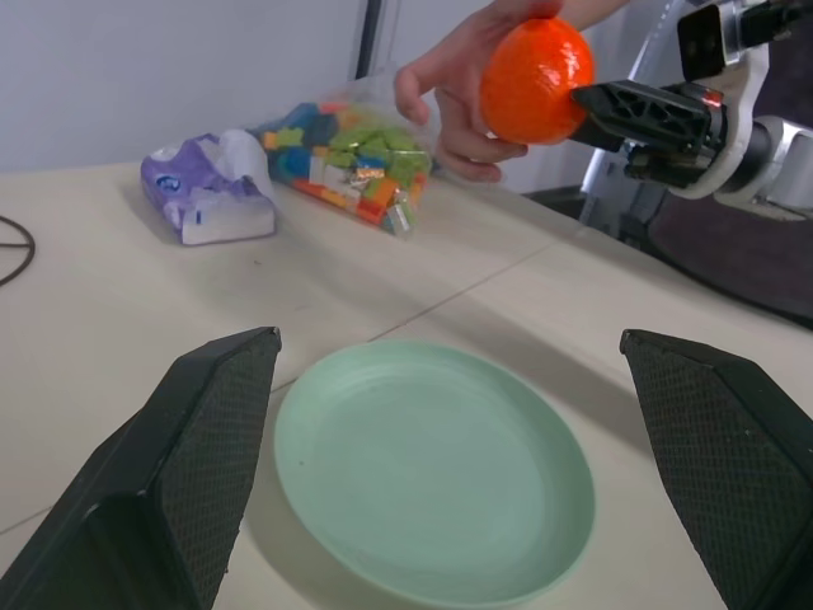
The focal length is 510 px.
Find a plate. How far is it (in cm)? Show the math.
Pixel: (433, 473)
Edges: (282, 407), (585, 542)
Span in the image = √((585 - 282)² + (542 - 407)²) = 332 px
Actual span ≈ 18.4 cm
Depth = focal length × actual span / span in the image = 510 × 18.4 / 332 = 28.3 cm
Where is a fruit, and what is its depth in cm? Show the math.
Pixel: (540, 62)
Edges: (482, 78), (591, 83)
Span in the image = √((591 - 482)² + (83 - 78)²) = 109 px
Actual span ≈ 6.4 cm
Depth = focal length × actual span / span in the image = 510 × 6.4 / 109 = 29.9 cm
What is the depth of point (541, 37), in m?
0.290
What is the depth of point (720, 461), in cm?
7.3
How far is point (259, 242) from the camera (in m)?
0.493
